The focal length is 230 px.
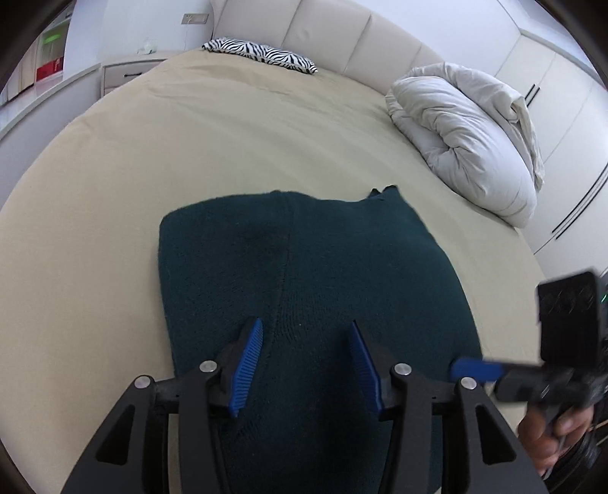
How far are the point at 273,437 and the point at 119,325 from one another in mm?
105

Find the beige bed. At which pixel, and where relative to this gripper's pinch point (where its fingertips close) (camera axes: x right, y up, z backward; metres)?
(227, 144), offset (-0.089, 0.174, -0.108)

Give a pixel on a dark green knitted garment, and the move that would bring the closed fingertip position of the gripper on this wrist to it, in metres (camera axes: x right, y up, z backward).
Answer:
(312, 288), offset (0.005, 0.020, -0.008)

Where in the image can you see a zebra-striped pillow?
(262,53)

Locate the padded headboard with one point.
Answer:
(342, 34)

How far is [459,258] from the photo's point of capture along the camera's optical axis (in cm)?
30.6

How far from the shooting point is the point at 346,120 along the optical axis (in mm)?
475

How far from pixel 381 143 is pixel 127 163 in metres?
0.495

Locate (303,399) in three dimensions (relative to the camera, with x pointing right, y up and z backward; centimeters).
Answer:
(0.0, -6.9, -10.3)

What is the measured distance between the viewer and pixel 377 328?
0.136 metres

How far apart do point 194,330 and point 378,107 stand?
3.730 feet

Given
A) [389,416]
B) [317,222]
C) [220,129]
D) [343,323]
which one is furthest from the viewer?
[220,129]

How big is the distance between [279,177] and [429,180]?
0.393 m

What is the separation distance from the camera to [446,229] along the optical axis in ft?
1.097

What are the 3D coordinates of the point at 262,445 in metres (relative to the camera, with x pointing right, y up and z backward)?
(-0.020, -0.087, -0.085)

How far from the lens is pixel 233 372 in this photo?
74 millimetres

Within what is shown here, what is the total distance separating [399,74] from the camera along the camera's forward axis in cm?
115.3

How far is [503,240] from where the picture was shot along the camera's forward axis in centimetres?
49.7

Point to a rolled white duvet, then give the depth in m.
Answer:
(467,133), 0.418 m

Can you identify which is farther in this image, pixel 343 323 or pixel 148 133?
pixel 148 133

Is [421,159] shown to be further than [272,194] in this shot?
Yes

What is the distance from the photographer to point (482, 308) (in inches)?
10.22
